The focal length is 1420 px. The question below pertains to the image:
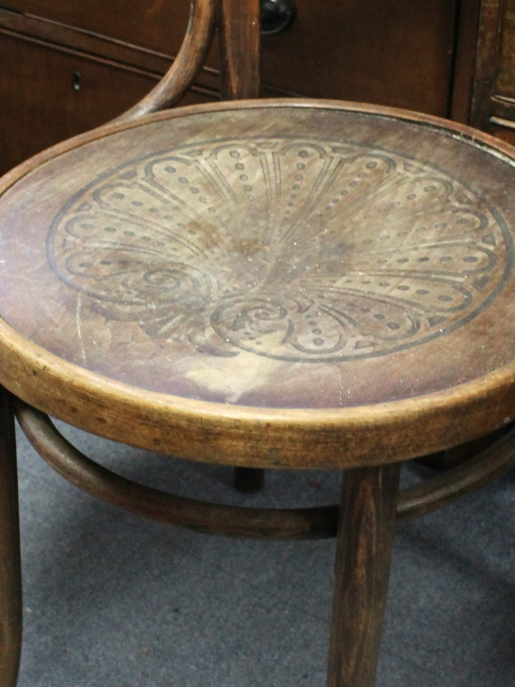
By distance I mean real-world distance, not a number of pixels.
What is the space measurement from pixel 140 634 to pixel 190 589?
0.28 ft

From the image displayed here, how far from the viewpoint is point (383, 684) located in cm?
149

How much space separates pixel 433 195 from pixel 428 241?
0.25 ft

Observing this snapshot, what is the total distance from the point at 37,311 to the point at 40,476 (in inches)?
27.6

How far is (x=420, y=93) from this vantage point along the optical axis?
153 centimetres

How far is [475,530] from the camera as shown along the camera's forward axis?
1.69 metres

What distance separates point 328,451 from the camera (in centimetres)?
98

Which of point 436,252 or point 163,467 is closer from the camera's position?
point 436,252

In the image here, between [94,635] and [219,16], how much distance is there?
0.66 meters

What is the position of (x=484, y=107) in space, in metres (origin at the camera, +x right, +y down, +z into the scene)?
(0.24, -0.25, 1.48)

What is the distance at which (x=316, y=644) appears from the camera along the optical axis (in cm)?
154

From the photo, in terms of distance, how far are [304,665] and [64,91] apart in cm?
79

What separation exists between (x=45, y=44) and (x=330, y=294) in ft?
2.74

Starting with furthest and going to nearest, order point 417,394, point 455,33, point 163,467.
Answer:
1. point 163,467
2. point 455,33
3. point 417,394

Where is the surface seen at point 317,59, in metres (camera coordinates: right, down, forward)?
(0.07, -0.32, 1.58)

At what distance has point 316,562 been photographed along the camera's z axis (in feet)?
5.41

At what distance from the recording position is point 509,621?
1571 millimetres

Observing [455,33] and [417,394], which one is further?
[455,33]

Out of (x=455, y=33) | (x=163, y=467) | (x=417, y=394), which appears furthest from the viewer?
(x=163, y=467)

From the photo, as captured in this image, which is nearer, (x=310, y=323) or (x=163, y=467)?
(x=310, y=323)

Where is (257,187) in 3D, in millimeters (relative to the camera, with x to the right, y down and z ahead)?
(0, -138, 1253)

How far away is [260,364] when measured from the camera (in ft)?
3.39

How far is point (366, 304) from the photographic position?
3.60ft
